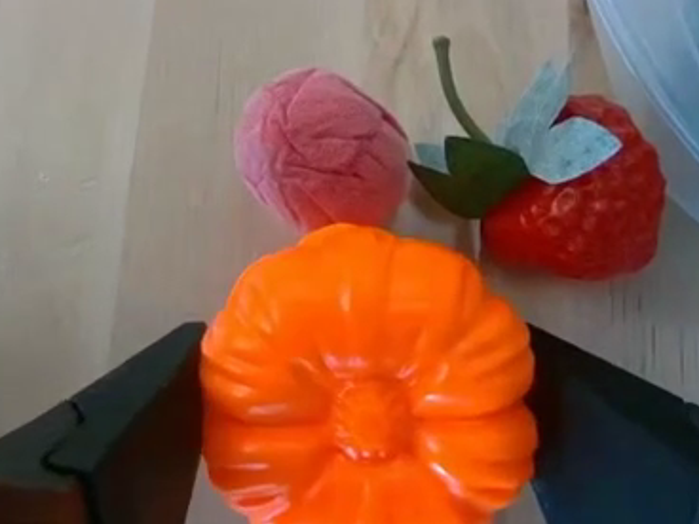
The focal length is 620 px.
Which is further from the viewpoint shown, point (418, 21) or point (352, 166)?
point (418, 21)

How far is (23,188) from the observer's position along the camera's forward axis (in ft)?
0.394

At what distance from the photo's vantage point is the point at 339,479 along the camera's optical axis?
0.286ft

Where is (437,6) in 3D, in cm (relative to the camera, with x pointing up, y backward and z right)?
(5.4, -13.1, 1.9)

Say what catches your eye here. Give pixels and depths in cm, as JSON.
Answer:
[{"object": "raspberry", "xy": [321, 149], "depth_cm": 10.9}, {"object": "orange pumpkin", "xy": [363, 399], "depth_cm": 8.7}]

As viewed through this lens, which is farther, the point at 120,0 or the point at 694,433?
the point at 120,0

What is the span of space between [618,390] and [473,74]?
0.073 m

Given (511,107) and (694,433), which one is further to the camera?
(511,107)

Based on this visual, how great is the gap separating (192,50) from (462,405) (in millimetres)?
91

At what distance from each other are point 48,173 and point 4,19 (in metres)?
0.038

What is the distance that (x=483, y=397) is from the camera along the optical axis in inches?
3.35

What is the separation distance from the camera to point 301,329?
0.285 feet

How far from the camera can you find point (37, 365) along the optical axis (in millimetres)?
114

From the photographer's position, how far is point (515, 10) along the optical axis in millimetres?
131

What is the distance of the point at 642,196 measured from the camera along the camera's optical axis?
0.359 ft

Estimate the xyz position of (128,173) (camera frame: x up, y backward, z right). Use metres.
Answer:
(0.018, -0.121, -0.045)

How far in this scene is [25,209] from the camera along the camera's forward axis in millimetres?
119

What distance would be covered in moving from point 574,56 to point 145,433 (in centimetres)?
11.1
